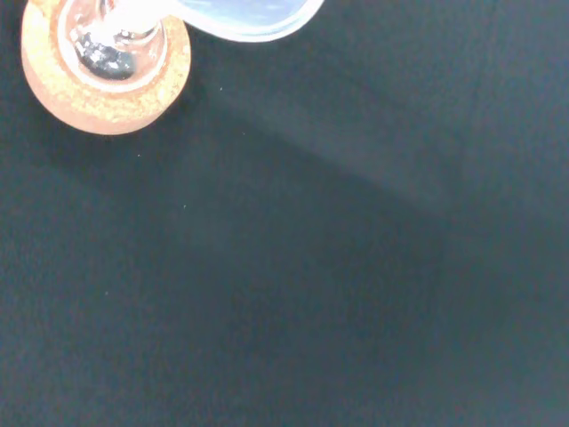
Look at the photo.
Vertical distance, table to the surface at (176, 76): 28 millimeters
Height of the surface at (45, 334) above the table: 0 millimeters
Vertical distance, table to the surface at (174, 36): 30 millimeters
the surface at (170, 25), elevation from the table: 31 millimeters
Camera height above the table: 293 millimeters
